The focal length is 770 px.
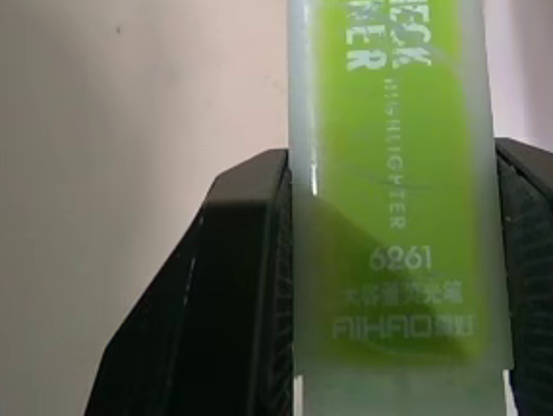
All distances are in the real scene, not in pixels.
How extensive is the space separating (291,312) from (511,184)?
0.091 ft

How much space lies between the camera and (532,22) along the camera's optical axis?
0.522 feet

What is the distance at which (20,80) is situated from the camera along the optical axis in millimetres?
201

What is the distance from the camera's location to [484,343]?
85 mm

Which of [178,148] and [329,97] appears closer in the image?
[329,97]

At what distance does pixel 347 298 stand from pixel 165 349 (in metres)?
0.03

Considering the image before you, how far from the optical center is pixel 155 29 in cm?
19.2

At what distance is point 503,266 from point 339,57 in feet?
0.10

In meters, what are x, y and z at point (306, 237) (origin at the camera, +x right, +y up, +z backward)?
(0.004, -0.003, -0.089)

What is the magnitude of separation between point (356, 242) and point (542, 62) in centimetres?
9.2

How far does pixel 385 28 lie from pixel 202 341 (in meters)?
0.04

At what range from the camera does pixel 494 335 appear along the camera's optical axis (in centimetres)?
8.5

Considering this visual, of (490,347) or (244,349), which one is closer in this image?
(244,349)

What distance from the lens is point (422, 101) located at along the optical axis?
8.7cm

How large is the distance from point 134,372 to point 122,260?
12.3 cm

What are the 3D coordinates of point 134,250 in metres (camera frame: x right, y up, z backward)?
(-0.033, -0.009, -0.186)

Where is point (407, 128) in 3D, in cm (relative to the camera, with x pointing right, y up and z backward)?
(1.5, 0.9, -8.7)

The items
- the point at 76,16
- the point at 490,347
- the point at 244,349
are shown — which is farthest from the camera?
the point at 76,16

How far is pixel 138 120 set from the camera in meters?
0.19

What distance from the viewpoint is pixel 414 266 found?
0.09 m

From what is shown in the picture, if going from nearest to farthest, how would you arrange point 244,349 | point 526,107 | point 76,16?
point 244,349, point 526,107, point 76,16

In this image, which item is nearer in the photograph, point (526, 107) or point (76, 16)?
point (526, 107)

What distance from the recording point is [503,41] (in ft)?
0.53
